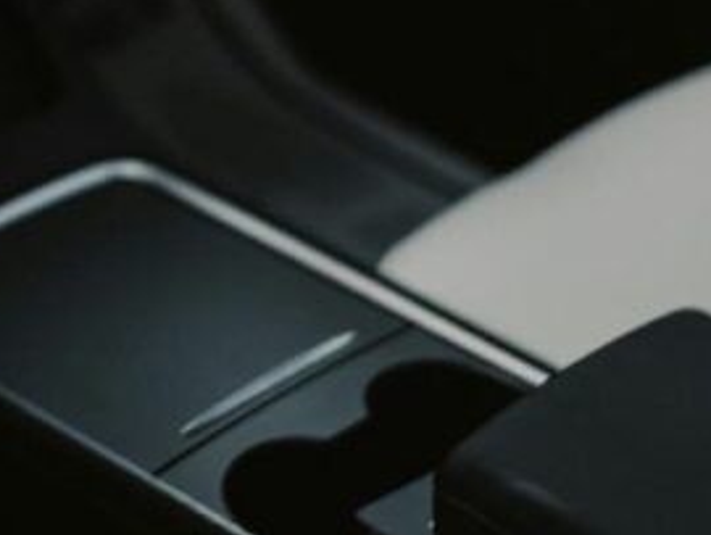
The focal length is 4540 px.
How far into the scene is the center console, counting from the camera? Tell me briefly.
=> Maybe 198 centimetres.
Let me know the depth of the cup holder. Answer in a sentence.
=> It's roughly 194 centimetres from the lens.
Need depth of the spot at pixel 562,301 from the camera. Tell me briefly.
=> Roughly 197 centimetres.
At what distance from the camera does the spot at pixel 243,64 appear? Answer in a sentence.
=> It's 249 centimetres away.
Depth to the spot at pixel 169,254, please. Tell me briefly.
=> Somewhere near 207 centimetres.
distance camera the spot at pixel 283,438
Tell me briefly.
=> Roughly 194 centimetres.
